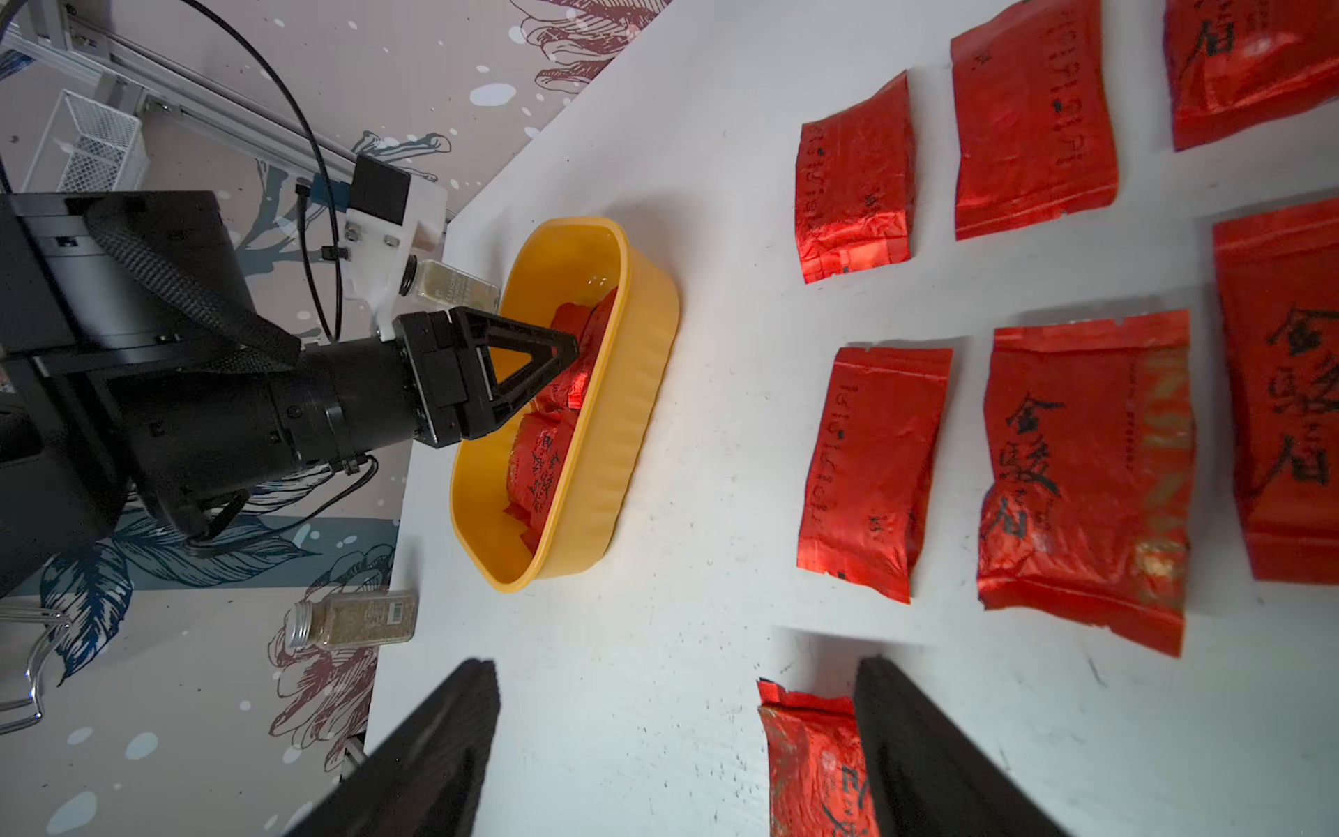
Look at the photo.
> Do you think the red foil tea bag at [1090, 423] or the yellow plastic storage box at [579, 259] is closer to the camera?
The red foil tea bag
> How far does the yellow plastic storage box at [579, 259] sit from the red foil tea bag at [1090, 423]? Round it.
0.35 metres
